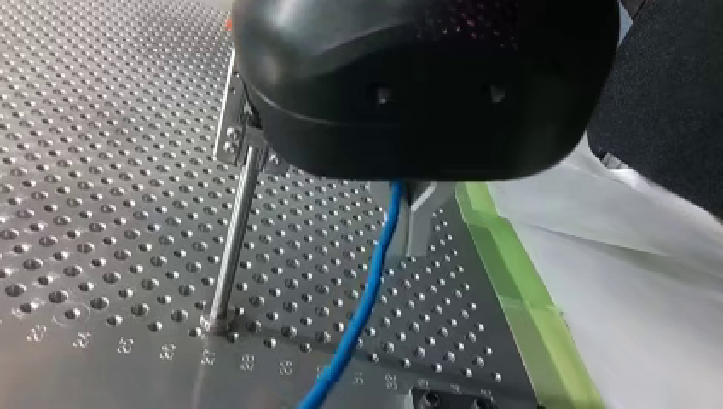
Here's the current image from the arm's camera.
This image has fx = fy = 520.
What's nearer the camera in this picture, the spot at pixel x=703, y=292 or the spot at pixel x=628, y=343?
The spot at pixel x=628, y=343.

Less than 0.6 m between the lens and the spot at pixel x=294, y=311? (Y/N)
Y.

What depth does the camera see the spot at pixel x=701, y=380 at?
0.385 m.

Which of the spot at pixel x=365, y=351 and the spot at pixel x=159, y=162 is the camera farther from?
The spot at pixel x=159, y=162.

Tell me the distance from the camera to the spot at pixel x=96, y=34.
0.536 m.

